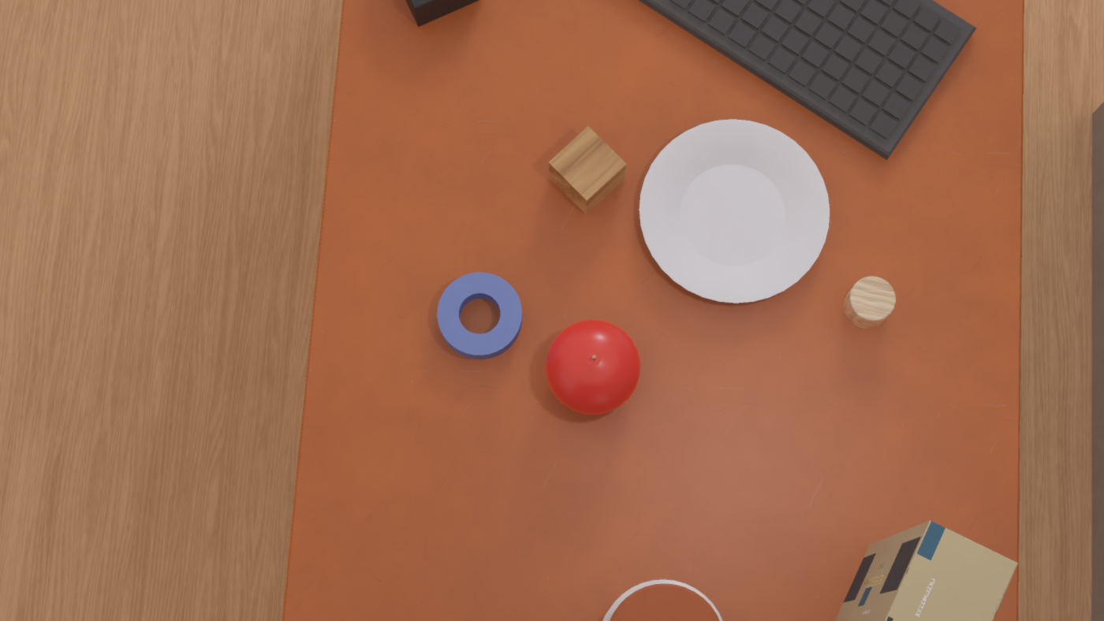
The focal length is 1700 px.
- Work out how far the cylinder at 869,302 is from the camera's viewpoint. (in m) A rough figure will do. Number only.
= 1.3
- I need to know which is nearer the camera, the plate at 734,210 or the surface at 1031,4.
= plate at 734,210
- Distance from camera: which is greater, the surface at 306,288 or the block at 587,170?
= surface at 306,288
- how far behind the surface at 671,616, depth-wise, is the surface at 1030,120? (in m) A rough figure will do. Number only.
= 0.9
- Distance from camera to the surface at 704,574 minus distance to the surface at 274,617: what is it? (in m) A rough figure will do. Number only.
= -0.6
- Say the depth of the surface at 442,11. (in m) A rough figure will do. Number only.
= 1.4
